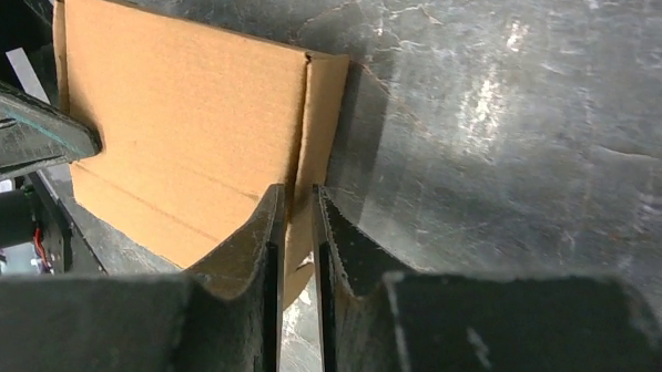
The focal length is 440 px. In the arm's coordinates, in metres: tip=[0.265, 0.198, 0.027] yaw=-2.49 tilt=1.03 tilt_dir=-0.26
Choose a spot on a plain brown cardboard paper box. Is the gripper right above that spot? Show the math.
Plain brown cardboard paper box: at (207, 115)
Going straight down, the gripper lands at: (298, 194)
Gap right in the picture ≈ -0.031 m
Gap up in the picture ≈ 0.026 m
Picture right, in the arm's axes = (cos(yaw), sin(yaw)) = (cos(-2.49), sin(-2.49)) = (-0.795, -0.606)
Picture up, in the arm's axes = (-sin(yaw), cos(yaw)) = (0.606, -0.795)
Move = gap right × picture right + gap up × picture up = -0.031 × (-0.795, -0.606) + 0.026 × (0.606, -0.795) = (0.040, -0.002) m
New position = tip + move = (0.265, 0.198) + (0.040, -0.002) = (0.305, 0.196) m
Distance to move = √(0.040² + (-0.002)²) = 0.040 m
Lined up (within 0.02 m)? 0.040 ≥ 0.02, so no
